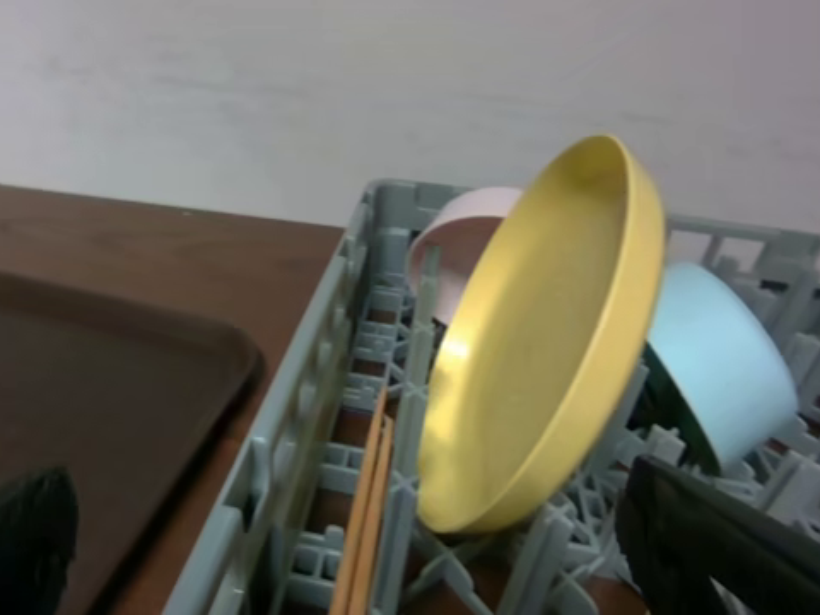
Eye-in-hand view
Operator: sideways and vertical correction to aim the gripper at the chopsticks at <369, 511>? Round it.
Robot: Right: 1 cm, then down: 14 cm.
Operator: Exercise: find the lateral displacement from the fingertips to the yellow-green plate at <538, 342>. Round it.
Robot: Right: 10 cm.
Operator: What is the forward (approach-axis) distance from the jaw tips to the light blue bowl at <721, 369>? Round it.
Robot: 15 cm.
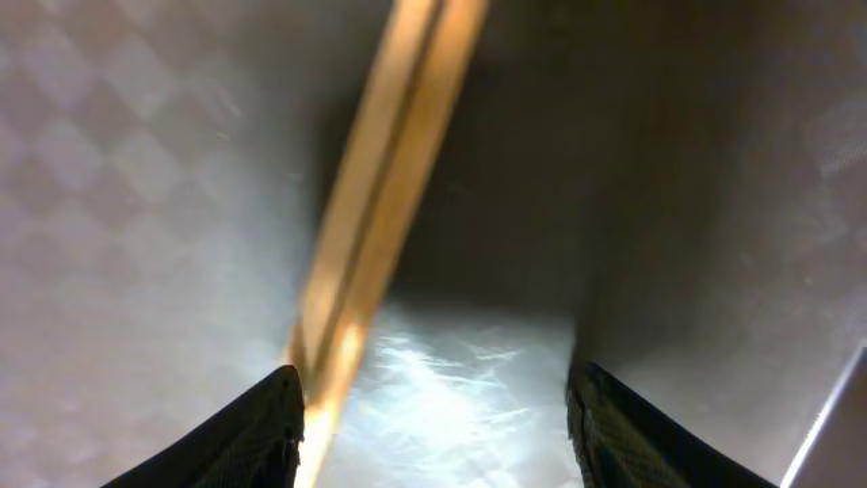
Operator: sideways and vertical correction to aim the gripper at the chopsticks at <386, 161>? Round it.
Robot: Left: 1 cm, then up: 5 cm.
